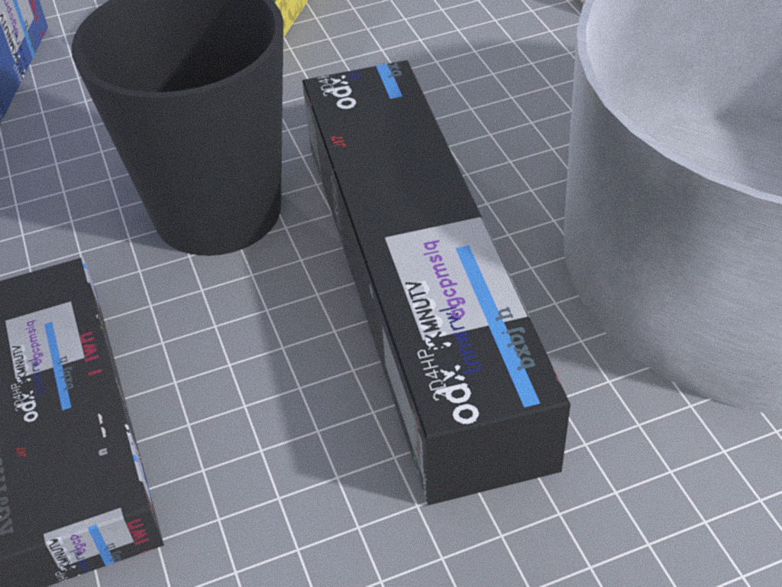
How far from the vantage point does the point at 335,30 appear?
53.5 centimetres

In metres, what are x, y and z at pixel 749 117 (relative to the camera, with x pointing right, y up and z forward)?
(0.159, 0.078, 0.467)

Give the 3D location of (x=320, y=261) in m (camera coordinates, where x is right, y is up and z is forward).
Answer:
(-0.028, 0.013, 0.424)

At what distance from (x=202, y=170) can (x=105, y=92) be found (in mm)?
45

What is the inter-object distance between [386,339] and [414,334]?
16mm

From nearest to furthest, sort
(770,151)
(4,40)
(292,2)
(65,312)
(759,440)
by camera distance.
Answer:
(759,440) → (65,312) → (770,151) → (4,40) → (292,2)

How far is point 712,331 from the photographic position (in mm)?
346

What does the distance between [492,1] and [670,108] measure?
0.438ft

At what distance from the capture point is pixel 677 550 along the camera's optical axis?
330 mm

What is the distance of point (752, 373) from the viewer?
35.0cm

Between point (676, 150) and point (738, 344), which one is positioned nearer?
point (738, 344)

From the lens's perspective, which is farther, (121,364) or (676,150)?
(676,150)

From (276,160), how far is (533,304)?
11.5 centimetres

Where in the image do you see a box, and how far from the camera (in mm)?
(434, 289), 357 mm

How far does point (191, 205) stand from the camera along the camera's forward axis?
0.40 meters

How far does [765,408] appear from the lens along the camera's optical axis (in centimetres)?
36.2

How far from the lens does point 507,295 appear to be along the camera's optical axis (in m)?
0.35

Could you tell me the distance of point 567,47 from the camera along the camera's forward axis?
0.52 metres
